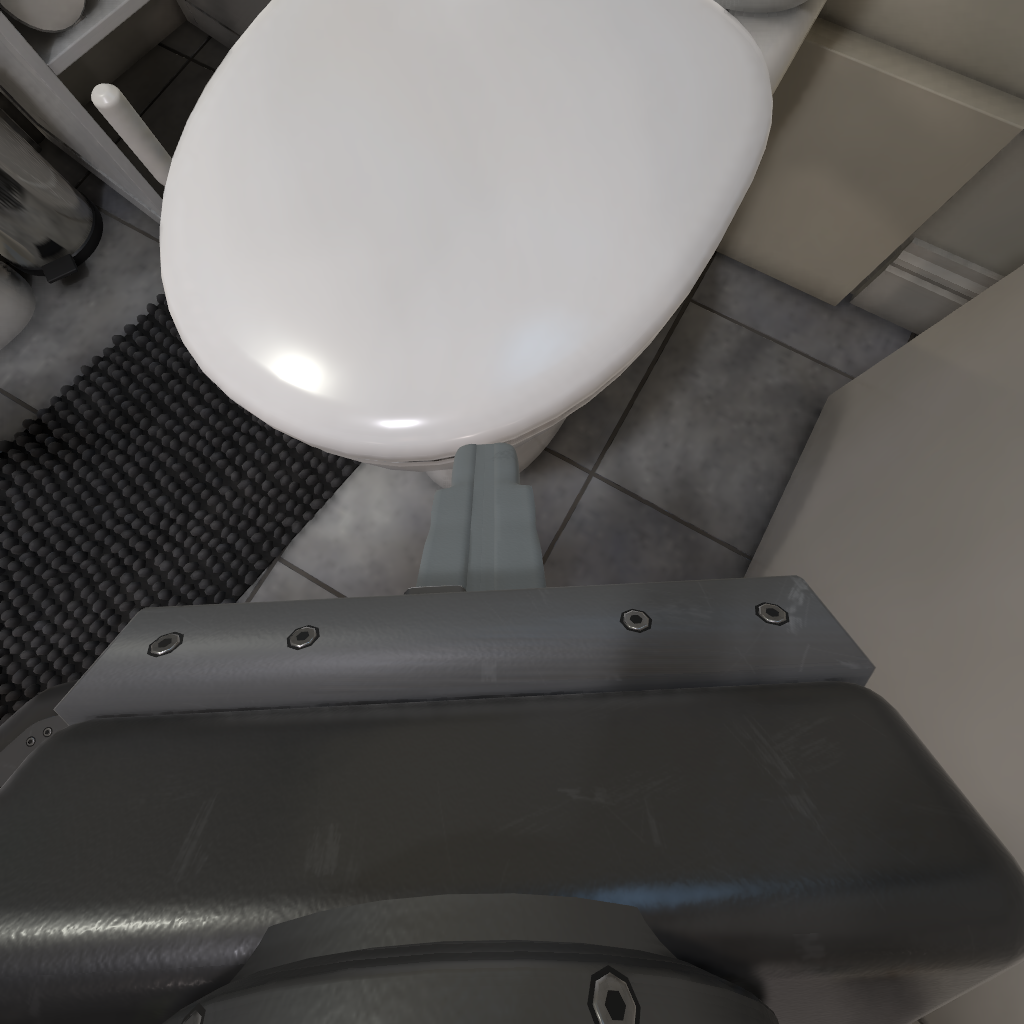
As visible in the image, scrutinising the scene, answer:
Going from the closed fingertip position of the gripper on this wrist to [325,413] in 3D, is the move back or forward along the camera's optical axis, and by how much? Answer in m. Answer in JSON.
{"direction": "forward", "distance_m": 0.114}

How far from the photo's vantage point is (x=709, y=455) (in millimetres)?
738

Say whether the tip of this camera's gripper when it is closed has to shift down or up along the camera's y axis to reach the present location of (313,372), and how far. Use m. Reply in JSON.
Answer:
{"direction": "up", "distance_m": 0.068}

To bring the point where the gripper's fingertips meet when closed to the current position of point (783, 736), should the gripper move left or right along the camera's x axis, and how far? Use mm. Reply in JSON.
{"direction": "right", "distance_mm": 40}

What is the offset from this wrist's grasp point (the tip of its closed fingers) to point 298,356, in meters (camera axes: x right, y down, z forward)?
(-0.119, -0.078, 0.119)

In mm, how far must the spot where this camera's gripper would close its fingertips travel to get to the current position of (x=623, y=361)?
171

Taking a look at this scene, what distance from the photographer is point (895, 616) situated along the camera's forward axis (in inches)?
14.67

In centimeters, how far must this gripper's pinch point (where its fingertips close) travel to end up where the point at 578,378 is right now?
14.5

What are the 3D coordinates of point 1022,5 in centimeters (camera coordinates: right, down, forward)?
(49.0, -48.6, 45.2)

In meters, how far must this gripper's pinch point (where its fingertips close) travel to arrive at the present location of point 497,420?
0.121

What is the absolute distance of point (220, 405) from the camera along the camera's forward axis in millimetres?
739

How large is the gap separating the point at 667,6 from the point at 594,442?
47.9 cm

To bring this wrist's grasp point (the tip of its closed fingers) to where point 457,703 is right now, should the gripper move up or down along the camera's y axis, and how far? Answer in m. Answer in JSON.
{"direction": "down", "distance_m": 0.040}

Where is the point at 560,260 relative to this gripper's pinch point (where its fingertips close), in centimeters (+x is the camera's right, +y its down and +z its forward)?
(3.9, -14.2, 13.0)

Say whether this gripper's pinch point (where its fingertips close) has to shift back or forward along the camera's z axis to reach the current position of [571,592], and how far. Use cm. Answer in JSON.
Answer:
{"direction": "back", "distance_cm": 8.6}

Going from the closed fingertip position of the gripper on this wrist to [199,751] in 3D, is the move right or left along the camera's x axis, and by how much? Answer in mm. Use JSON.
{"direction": "left", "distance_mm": 29}

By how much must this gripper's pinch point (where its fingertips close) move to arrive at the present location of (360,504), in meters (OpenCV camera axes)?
(-0.225, 0.003, 0.562)

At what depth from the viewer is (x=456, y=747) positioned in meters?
0.055

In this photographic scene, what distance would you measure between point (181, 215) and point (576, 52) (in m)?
0.288

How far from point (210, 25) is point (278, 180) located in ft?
3.269
